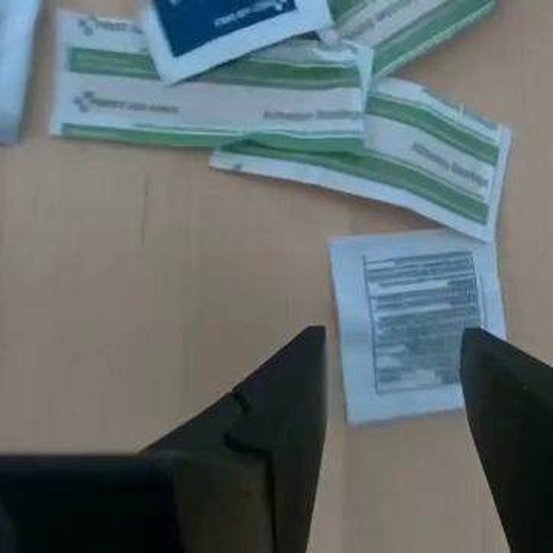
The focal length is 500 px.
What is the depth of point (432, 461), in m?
0.153
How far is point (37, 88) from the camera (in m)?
0.129
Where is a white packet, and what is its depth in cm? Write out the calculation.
Location: (429, 166)
Opposite edges: (353, 194), (384, 78)
Size in the image = sqrt((384 - 353)^2 + (194 - 78)^2) = 120 px
True size ≈ 3.6 cm
Distance from the camera = focal length * true size / size in the image = 500 * 3.6 / 120 = 15.0 cm
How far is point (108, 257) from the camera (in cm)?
13.3
